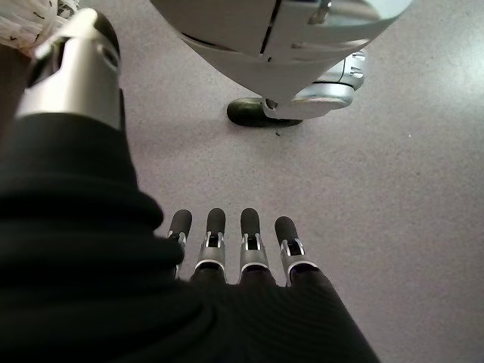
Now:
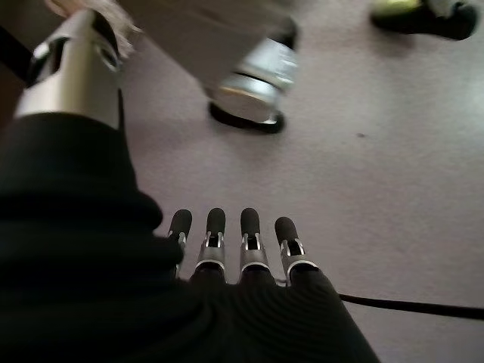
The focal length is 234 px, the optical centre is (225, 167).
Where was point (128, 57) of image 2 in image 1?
hidden
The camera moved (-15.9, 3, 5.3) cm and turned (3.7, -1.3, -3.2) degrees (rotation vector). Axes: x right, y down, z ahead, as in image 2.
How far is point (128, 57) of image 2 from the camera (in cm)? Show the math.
Match in image 1: hidden, so can't triangulate
Estimated depth: about 60.3 cm
